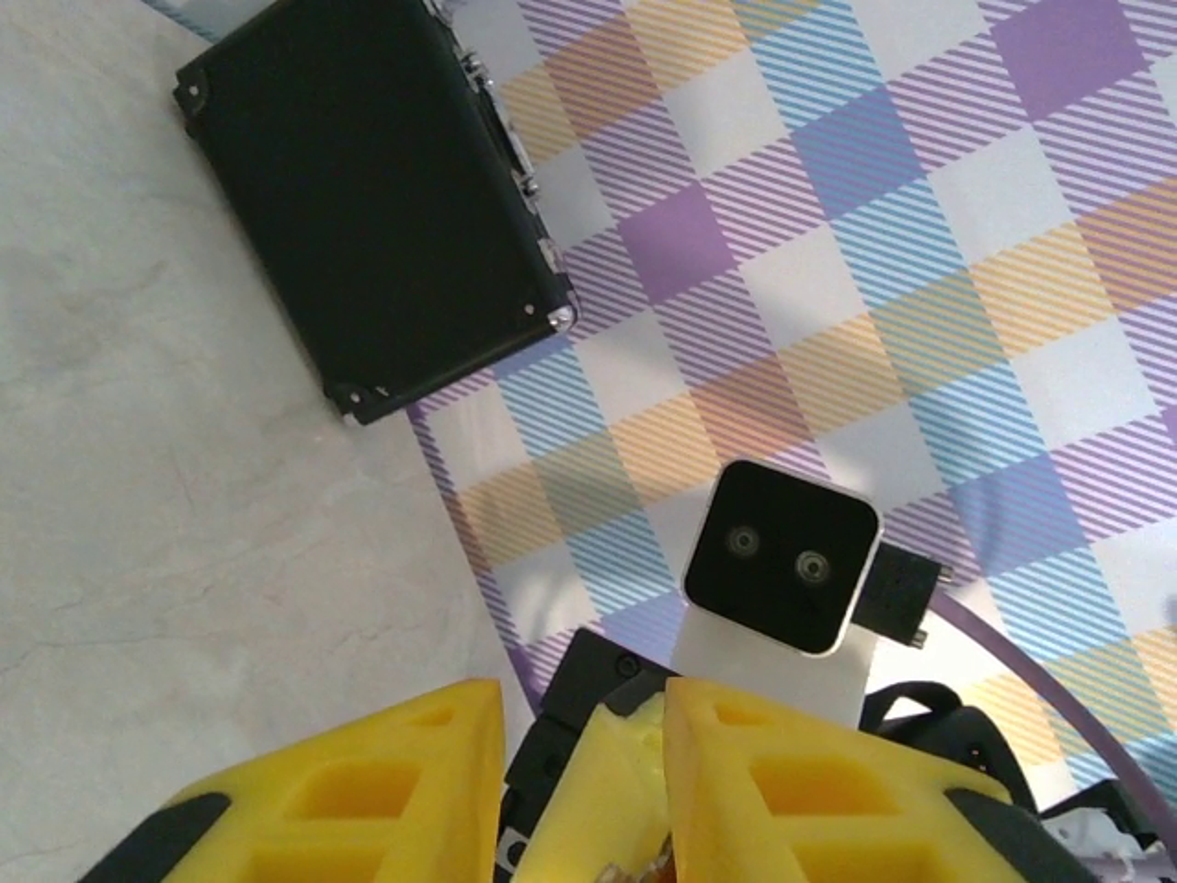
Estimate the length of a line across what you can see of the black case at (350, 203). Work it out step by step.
Real size: about 22.3 cm
Opposite edges: (255, 254), (512, 118)
Size in pixels = sqrt((512 - 255)^2 + (254 - 118)^2) = 291 px
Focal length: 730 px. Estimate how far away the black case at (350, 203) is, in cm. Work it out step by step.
Depth = focal length * real size / size in pixels = 730 * 22.3 / 291 = 55.9 cm
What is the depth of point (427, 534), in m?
0.646
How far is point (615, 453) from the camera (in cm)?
71.6
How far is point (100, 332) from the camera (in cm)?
40.5
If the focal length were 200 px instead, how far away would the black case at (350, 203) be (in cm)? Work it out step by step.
Depth = focal length * real size / size in pixels = 200 * 22.3 / 291 = 15.3 cm
